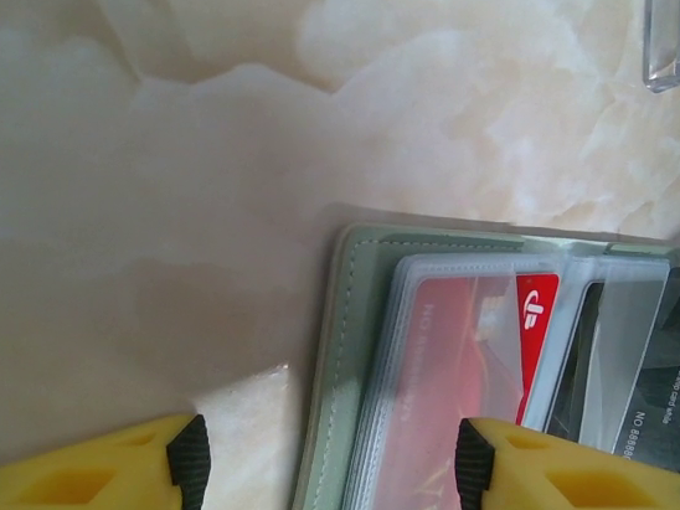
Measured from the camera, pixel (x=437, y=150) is 108 mm away.
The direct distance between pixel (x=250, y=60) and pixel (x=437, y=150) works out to 46 mm.
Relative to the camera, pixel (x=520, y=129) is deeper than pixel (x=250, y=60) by 41 mm.
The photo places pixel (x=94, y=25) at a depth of 67 mm.
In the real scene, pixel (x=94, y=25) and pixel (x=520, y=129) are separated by 96 mm, point to point.
